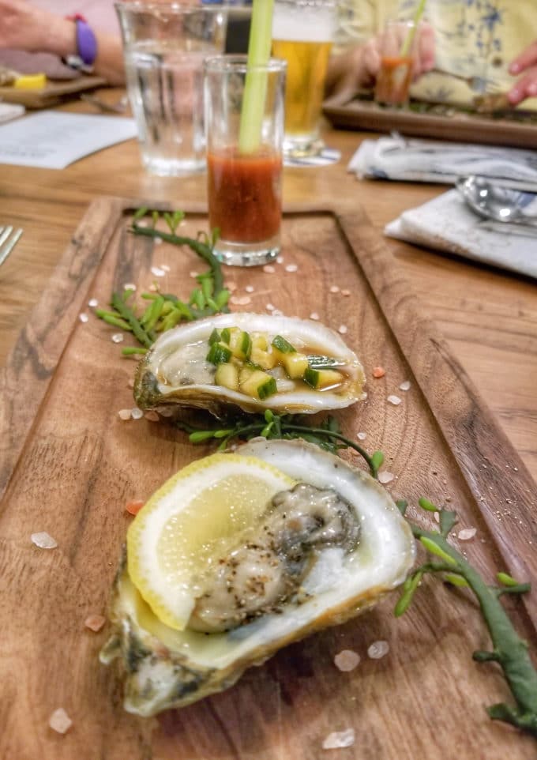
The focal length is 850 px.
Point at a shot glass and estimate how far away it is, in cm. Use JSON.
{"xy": [244, 156], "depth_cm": 38.3}
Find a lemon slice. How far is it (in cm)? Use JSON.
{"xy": [195, 528], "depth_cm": 24.0}
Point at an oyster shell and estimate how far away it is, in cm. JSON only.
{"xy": [291, 611], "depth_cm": 22.9}
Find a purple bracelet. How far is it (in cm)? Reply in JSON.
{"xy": [86, 43], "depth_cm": 75.1}
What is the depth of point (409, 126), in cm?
58.1
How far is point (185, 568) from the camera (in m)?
0.232
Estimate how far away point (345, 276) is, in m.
0.381
